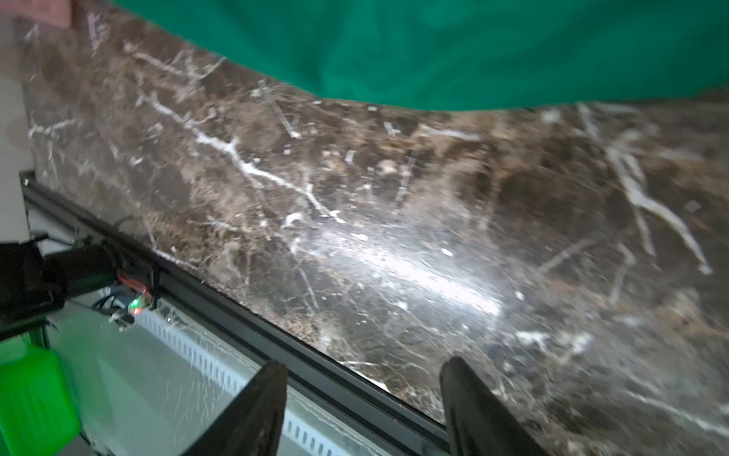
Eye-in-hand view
- alignment offset from the tool axis to the green cloth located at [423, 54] (cm; positive means right and up): (+4.0, +10.8)
- fingertip approach offset of the green cloth (cm): 14.5
